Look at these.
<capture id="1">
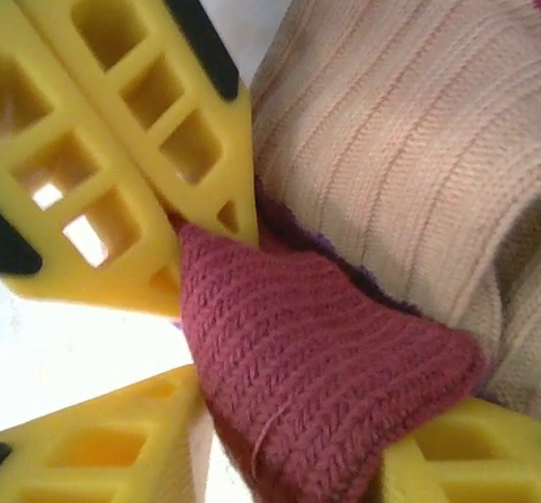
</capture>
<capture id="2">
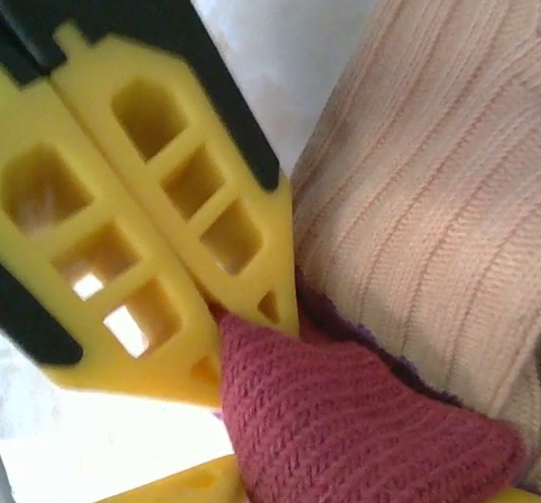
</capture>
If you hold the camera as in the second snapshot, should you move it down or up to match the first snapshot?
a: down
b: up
a
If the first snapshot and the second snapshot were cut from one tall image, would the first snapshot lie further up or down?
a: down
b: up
a
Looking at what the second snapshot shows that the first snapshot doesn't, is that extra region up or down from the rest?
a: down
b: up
b
